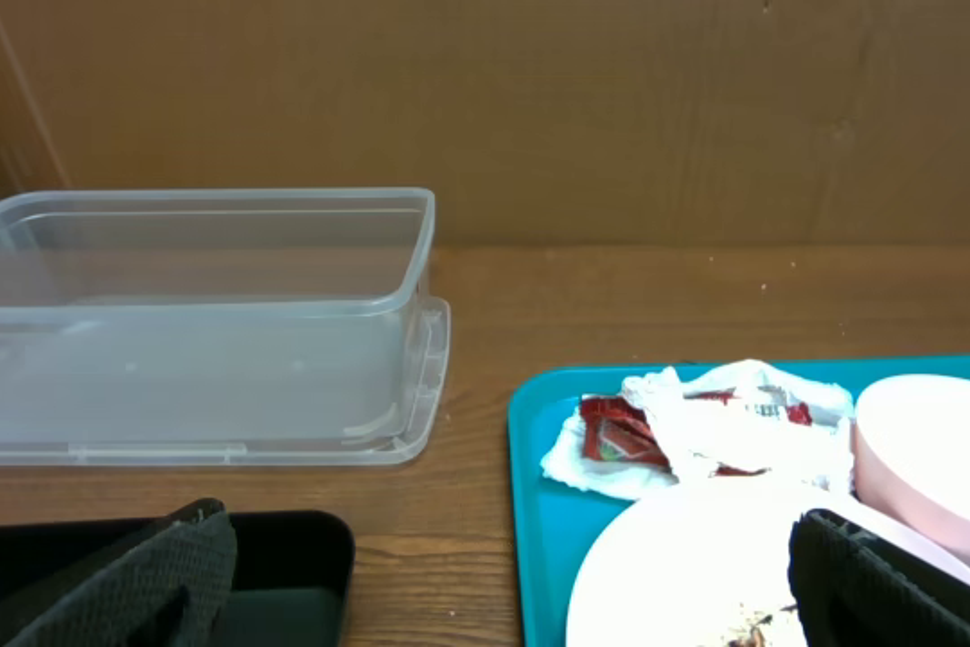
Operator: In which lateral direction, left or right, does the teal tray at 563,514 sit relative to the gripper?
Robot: right
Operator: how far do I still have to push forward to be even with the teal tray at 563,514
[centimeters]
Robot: 15.8
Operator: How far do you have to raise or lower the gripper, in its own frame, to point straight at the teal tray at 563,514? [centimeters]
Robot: down 14.9
